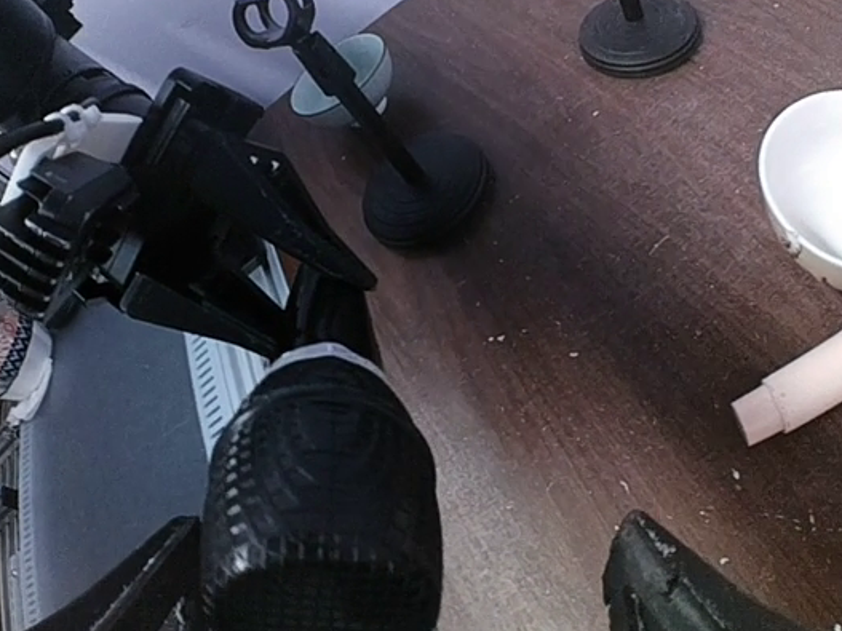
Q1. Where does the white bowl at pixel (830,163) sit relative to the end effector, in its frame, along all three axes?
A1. 249 mm to the right, 40 mm up, 184 mm forward

